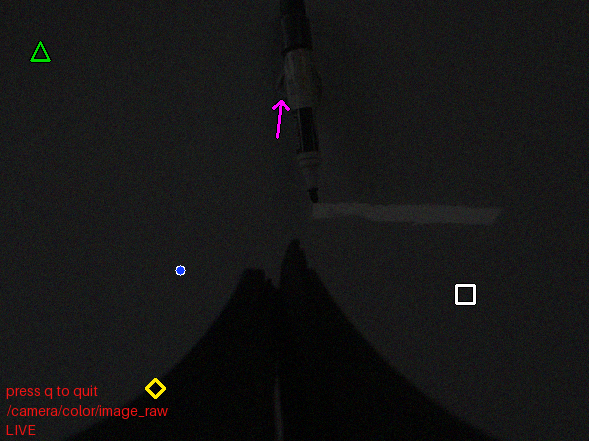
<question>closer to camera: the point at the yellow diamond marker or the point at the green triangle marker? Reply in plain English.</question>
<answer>Going with the point at the yellow diamond marker.</answer>
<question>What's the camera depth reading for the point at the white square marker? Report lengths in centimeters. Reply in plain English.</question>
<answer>Somewhere near 35.7 centimeters.</answer>
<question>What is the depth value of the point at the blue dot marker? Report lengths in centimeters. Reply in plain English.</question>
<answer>The point at the blue dot marker sits about 35.0 centimeters away.</answer>
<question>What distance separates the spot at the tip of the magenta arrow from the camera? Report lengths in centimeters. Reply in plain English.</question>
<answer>Depth: 36.1 centimeters.</answer>
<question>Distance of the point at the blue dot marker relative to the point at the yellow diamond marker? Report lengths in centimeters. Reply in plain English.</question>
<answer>It comes to 27.9 centimeters.</answer>
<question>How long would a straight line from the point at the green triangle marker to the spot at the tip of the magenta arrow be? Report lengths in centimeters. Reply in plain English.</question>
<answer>They're about 16.0 centimeters apart.</answer>
